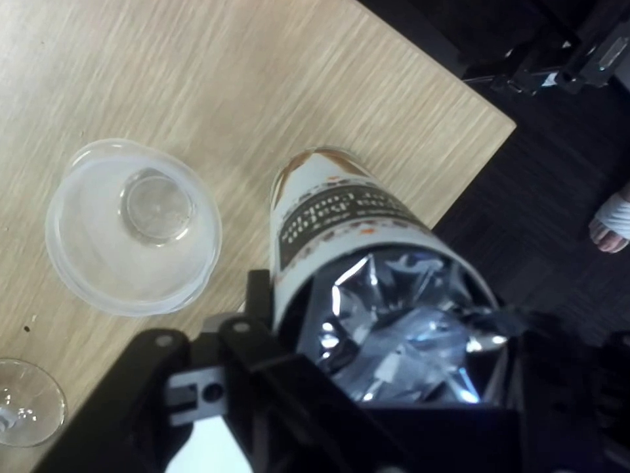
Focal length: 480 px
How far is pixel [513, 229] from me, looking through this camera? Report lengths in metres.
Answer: 1.157 metres.
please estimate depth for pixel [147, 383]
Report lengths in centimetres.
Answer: 9.5 centimetres.
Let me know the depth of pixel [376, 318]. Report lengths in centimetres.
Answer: 13.6 centimetres.
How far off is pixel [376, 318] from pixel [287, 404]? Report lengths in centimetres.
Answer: 5.3 centimetres.
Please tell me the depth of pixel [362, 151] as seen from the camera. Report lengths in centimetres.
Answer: 31.7 centimetres.
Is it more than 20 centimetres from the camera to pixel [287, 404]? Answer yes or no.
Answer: No.
